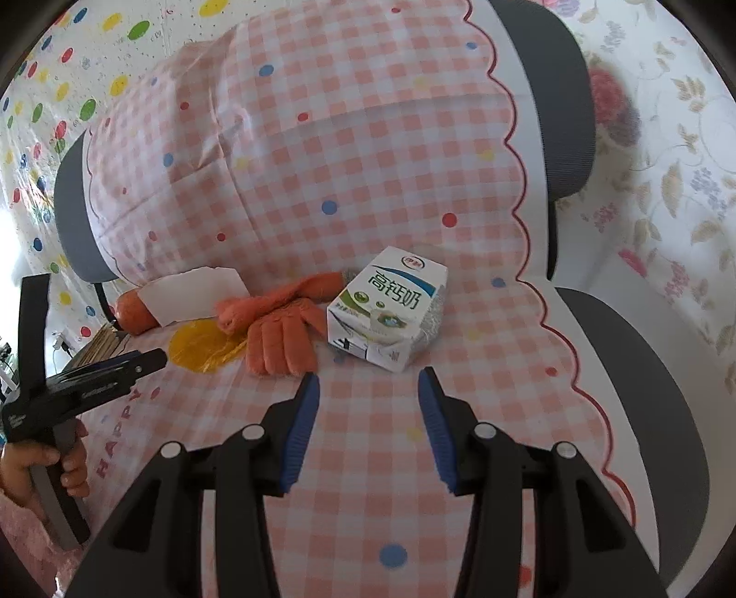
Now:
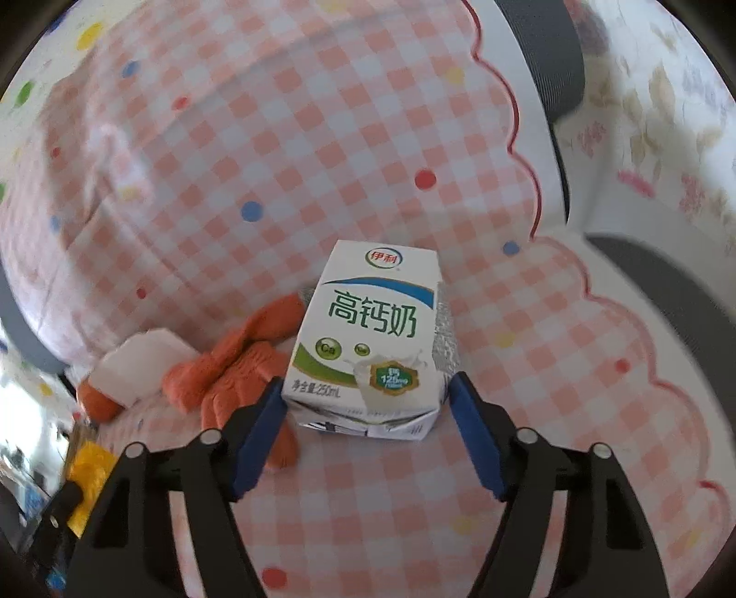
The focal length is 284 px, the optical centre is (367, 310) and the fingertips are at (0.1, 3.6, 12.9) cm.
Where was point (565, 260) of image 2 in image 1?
[533, 298]
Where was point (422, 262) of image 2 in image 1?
[436, 272]
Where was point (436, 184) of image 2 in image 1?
[456, 225]
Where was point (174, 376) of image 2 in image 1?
[231, 302]
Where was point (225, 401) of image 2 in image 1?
[271, 329]
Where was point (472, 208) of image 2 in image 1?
[477, 247]
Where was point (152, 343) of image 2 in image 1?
[214, 278]
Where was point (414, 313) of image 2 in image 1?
[419, 297]
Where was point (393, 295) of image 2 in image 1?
[411, 284]
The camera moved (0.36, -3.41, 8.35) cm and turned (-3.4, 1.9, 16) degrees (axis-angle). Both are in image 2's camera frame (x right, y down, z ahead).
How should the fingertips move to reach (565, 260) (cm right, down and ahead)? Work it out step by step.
In image 1: (533, 298)
Lens distortion: too large to triangulate
Depth by eye ≈ 16.6 cm
Right of the camera ≈ 14.3 cm
Down from the camera ≈ -3.6 cm
Offset = (right, down, depth) − fingertips = (14.3, -3.6, 16.6) − (0.1, 3.6, 12.9) = (14.2, -7.2, 3.7) cm
Between the fingers? no
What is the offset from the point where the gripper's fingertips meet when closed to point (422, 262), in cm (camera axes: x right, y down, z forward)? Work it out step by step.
In image 1: (436, 272)
Lens distortion: too large to triangulate
Depth by eye ≈ 16.1 cm
Right of the camera = (x − centre x) × depth / focal length = (422 − 367) × 16.1 / 284 = 3.1 cm
Down from the camera = (y − centre y) × depth / focal length = (262 − 310) × 16.1 / 284 = -2.7 cm
Offset = (right, down, depth) − fingertips = (3.1, -2.7, 16.1) − (0.1, 3.6, 12.9) = (3.0, -6.3, 3.2) cm
Between the fingers? no
